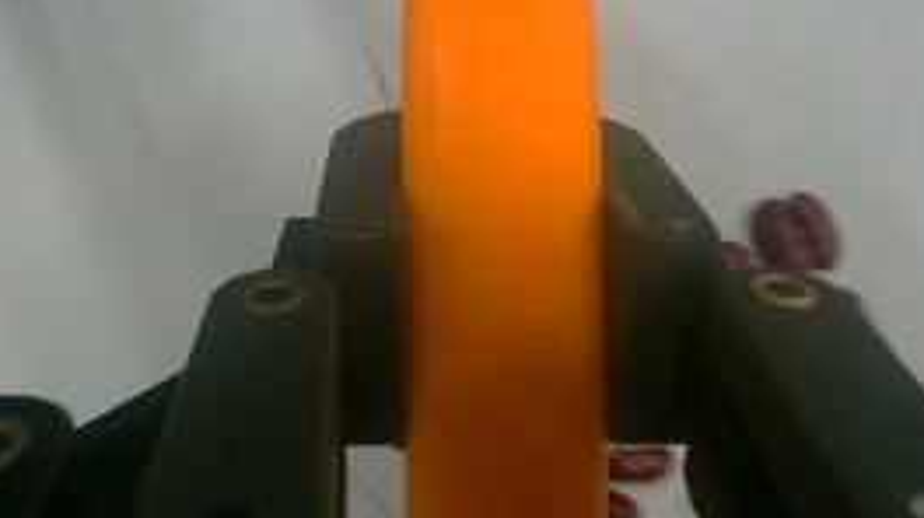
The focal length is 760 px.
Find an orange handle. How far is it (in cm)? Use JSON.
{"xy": [505, 432], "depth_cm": 6.7}
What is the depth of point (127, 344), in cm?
18.2
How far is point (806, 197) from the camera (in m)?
0.17
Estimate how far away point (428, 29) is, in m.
0.07
